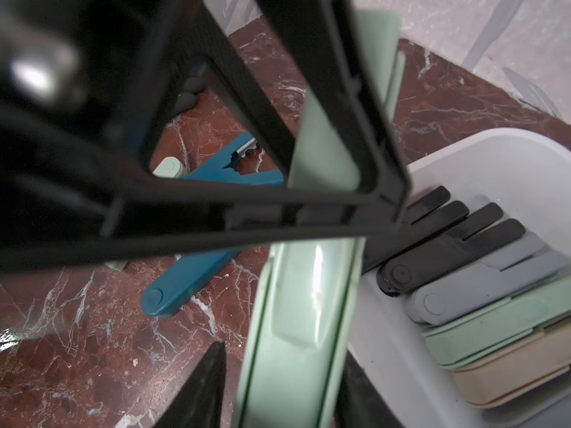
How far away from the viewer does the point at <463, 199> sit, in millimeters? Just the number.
274

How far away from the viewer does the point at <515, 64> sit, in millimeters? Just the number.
350

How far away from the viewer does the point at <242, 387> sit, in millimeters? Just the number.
76

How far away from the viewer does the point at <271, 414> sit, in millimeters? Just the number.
74

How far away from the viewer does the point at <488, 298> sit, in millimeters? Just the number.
215

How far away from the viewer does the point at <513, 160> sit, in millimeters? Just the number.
242

